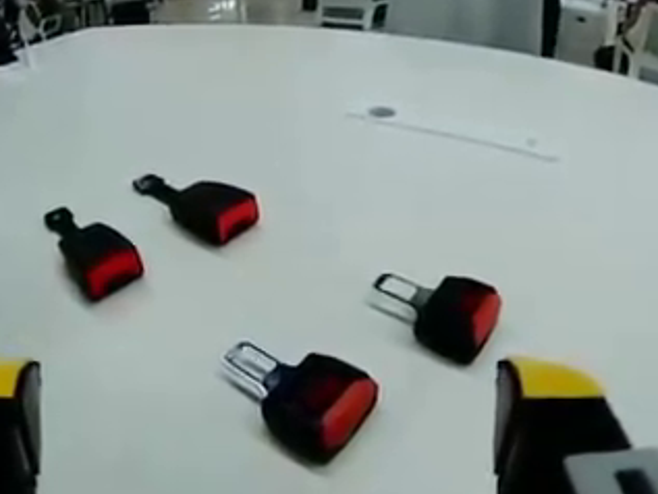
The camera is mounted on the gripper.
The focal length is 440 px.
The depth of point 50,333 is 26.3 centimeters.
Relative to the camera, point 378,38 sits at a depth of 105.8 centimeters.
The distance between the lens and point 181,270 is 32.8 centimeters.
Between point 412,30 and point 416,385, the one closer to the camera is point 416,385.
